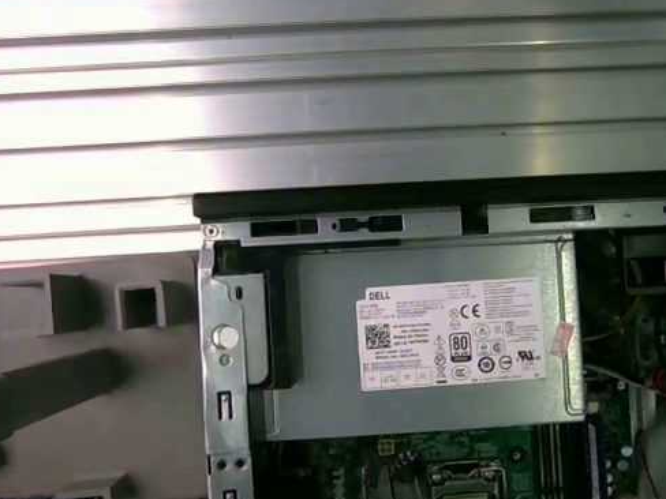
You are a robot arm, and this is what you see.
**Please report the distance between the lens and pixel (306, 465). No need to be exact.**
I'd say 0.32 m.

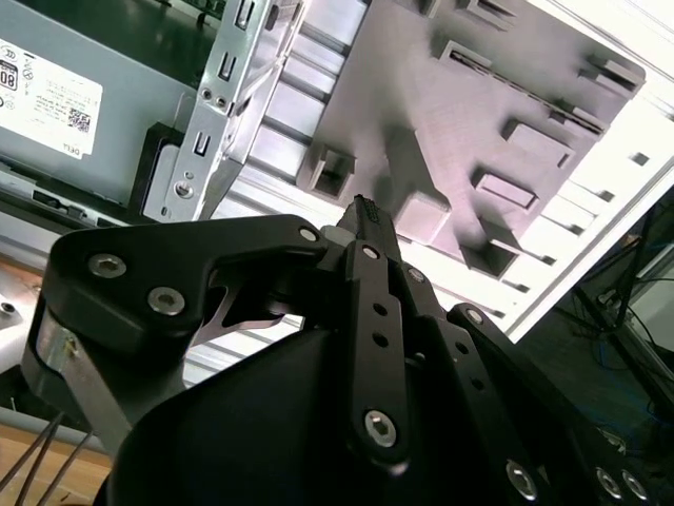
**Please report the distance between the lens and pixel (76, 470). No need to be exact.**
I'd say 0.84 m.

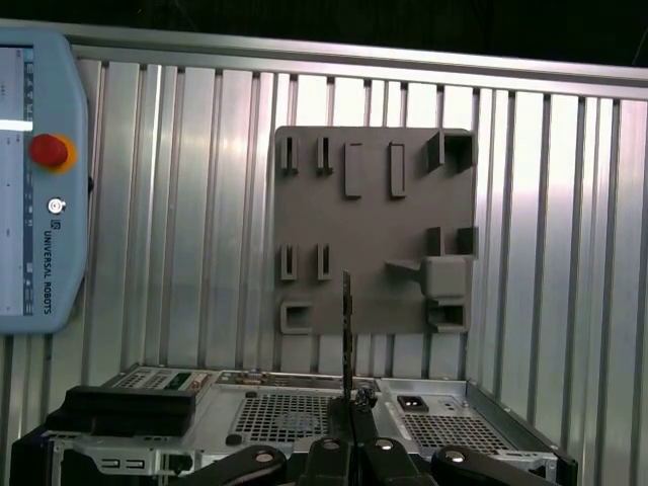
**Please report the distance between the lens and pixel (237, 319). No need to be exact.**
I'd say 0.42 m.

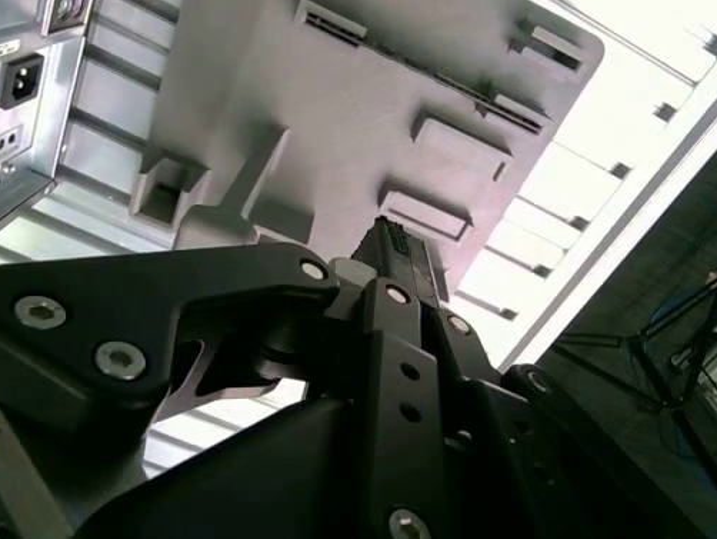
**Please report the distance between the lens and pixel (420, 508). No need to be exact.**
I'd say 0.07 m.

